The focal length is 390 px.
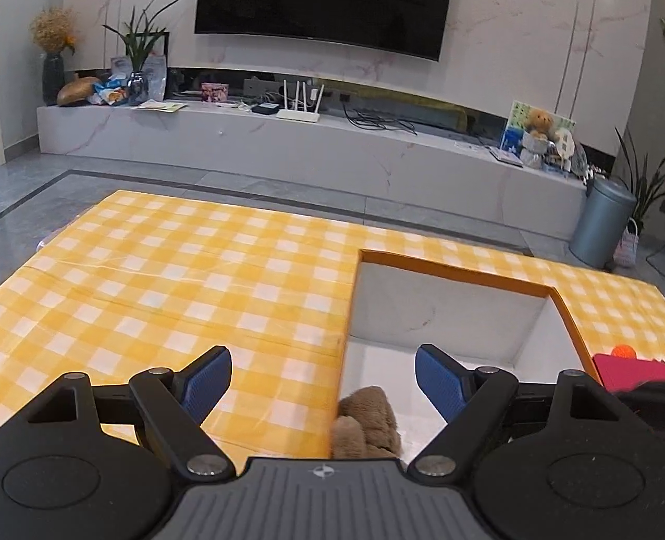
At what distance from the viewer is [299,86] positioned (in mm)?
1785

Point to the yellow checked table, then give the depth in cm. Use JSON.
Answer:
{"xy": [165, 287], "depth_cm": 43.9}

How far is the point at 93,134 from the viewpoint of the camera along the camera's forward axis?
5.938 ft

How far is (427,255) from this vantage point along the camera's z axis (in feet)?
1.96

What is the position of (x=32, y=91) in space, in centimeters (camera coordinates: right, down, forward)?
(-192.7, -114.8, 176.3)

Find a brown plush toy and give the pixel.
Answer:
(368, 425)

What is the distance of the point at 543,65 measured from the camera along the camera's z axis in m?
1.59

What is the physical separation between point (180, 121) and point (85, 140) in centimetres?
67.1

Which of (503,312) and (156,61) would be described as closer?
(503,312)

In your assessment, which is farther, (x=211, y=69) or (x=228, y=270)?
(x=211, y=69)

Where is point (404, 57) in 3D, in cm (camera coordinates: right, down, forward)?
(35.7, -103.8, 168.6)

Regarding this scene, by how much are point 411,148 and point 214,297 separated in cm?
146.5

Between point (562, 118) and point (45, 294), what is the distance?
7.258 ft

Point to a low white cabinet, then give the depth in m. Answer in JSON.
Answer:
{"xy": [321, 146], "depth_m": 1.738}

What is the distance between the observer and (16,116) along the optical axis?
1720 mm

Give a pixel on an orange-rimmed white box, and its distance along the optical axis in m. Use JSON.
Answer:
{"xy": [457, 271], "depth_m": 0.364}

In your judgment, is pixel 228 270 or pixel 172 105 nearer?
pixel 228 270

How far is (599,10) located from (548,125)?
0.77 meters

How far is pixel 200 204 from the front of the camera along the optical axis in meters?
0.63

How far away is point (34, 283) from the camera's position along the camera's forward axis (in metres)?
0.39

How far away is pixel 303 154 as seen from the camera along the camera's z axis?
176.7 centimetres

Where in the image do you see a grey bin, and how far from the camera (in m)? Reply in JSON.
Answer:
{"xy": [600, 222], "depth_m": 1.536}
